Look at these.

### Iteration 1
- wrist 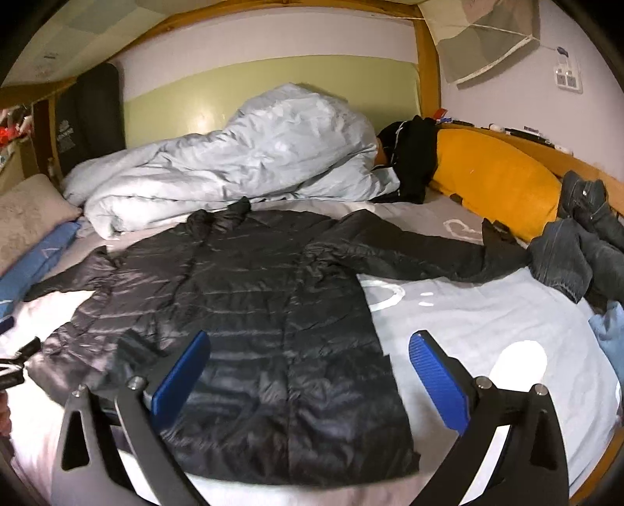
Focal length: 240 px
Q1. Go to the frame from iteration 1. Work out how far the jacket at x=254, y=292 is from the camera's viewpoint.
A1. 332 millimeters.

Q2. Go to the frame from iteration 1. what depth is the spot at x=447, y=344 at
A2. 231 millimeters.


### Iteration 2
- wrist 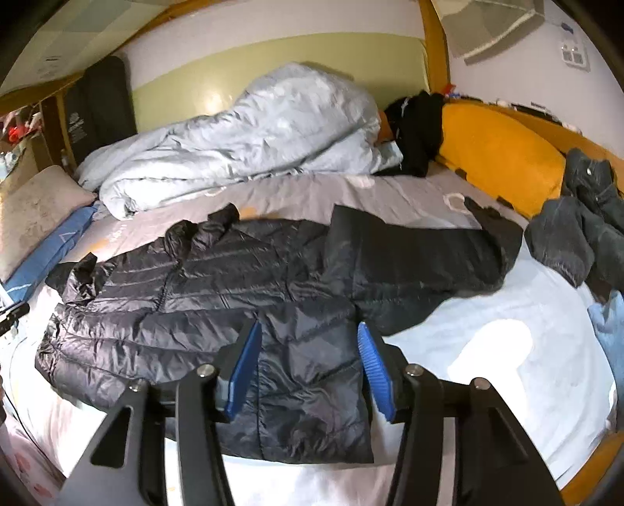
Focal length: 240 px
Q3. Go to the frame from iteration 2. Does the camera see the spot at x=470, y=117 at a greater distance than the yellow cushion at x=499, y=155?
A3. Yep.

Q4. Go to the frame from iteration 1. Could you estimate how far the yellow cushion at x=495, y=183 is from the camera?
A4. 450 millimeters.

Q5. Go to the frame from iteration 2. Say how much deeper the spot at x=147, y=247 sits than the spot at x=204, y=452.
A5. 403 millimeters.

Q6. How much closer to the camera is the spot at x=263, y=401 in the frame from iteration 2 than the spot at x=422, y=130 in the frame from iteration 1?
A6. 530 millimeters.

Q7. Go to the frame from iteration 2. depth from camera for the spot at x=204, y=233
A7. 417 millimeters.

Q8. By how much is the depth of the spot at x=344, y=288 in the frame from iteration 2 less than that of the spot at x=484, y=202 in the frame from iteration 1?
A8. 254 millimeters.

